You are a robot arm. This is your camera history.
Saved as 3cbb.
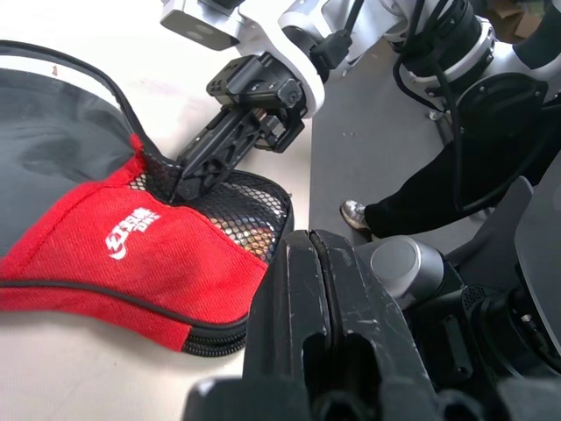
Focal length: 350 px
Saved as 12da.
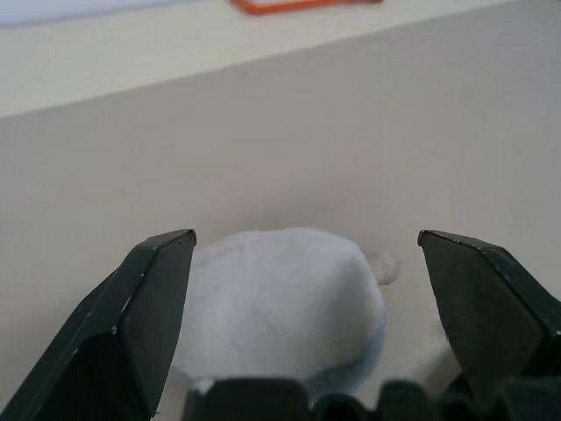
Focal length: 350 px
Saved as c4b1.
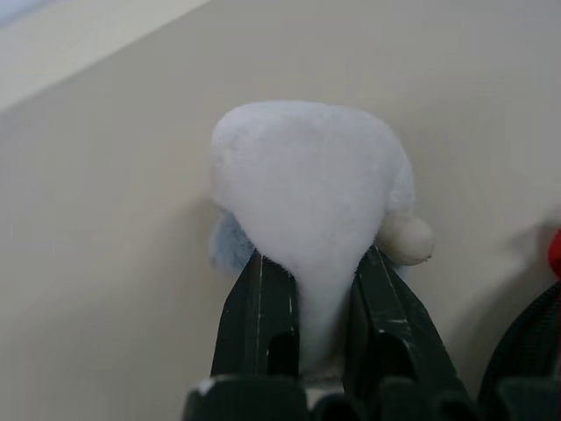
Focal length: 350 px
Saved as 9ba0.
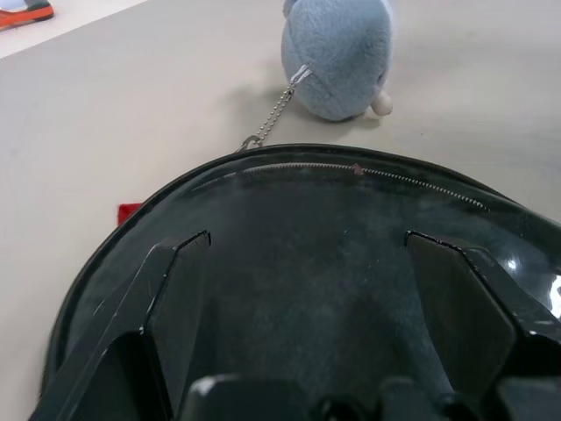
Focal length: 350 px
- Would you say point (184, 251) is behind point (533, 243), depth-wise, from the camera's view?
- no
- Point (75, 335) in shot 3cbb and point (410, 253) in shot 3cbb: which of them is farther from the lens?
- point (410, 253) in shot 3cbb
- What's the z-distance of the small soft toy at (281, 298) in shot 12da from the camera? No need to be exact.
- 0.11 m
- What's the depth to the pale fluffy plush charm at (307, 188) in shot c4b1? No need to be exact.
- 0.07 m
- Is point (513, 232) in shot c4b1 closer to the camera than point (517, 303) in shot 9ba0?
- no
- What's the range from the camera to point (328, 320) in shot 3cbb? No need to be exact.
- 0.06 m
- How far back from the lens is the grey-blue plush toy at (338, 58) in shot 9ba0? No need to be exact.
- 0.18 m
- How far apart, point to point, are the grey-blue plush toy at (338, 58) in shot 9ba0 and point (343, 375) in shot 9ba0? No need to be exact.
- 0.15 m
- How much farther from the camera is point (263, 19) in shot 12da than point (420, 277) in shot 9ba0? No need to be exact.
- 0.32 m
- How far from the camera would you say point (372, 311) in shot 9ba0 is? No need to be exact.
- 0.11 m
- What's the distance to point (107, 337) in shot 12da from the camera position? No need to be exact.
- 0.06 m
